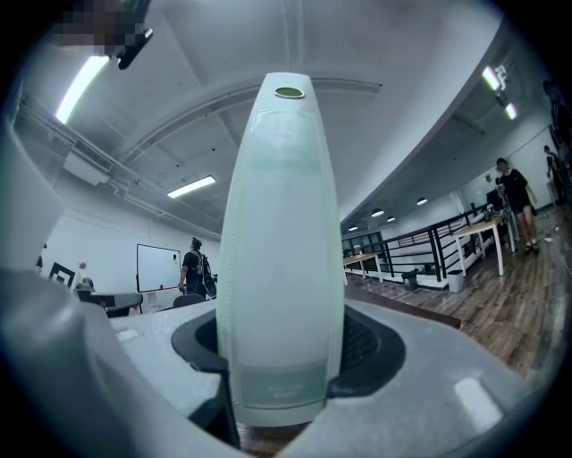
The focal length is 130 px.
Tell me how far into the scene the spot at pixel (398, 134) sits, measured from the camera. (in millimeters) It's about 1628 mm away.
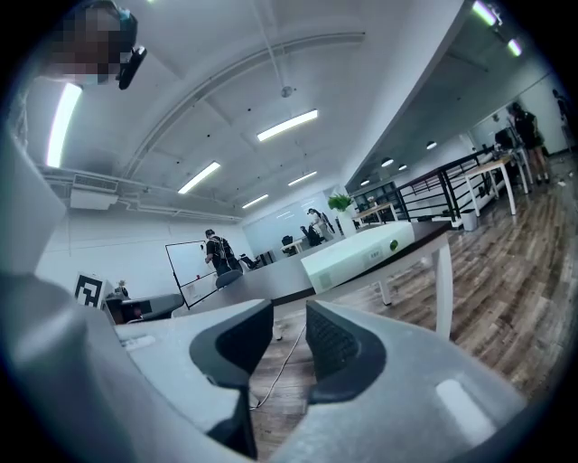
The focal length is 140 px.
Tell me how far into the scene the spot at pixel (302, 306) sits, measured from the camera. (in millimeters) It's about 396 mm away.
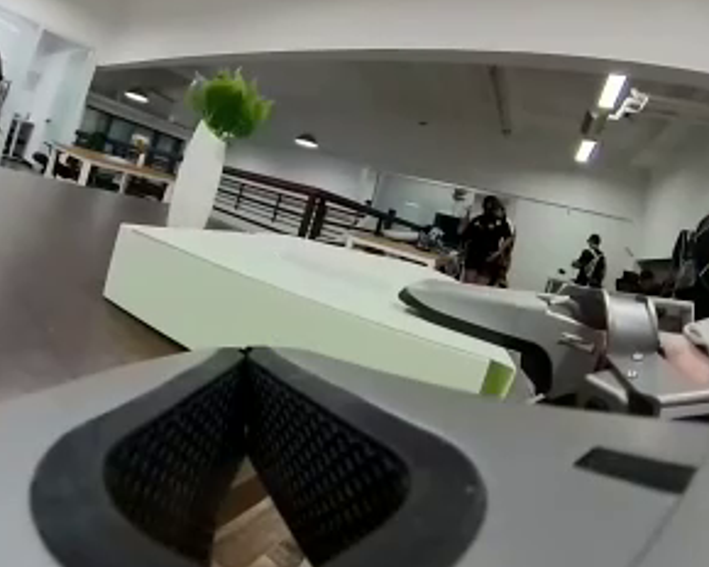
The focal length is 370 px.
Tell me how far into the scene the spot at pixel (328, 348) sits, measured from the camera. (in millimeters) It's about 201 mm away.
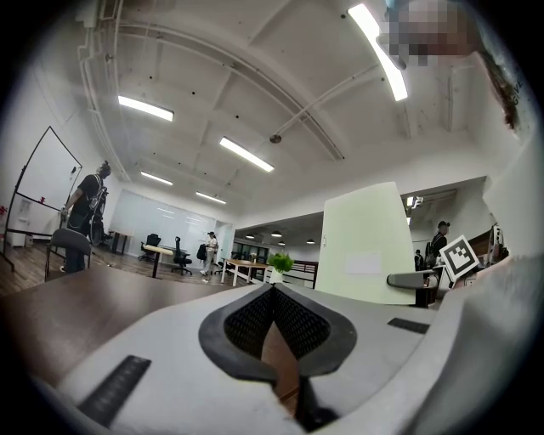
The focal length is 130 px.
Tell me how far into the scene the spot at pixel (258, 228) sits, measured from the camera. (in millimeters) It's about 5465 mm away.
